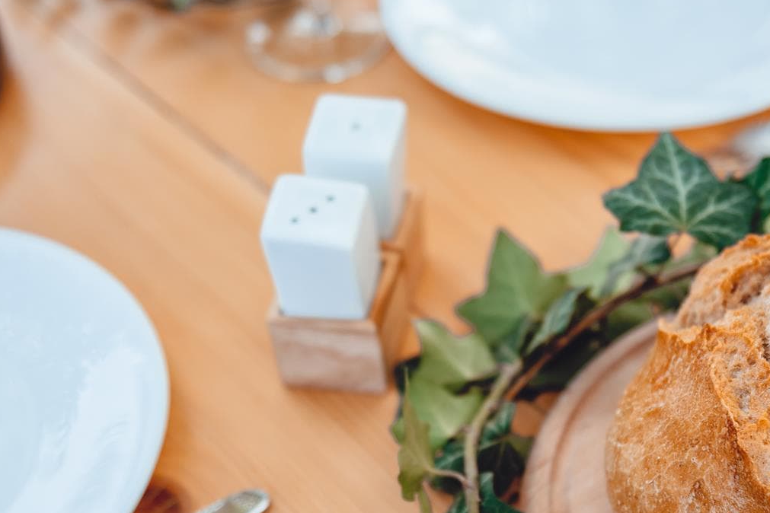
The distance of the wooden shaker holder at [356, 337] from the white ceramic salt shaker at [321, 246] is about 2.1 in.
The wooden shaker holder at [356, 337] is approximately 2.3 in in width.
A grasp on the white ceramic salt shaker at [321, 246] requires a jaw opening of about 1.7 in.
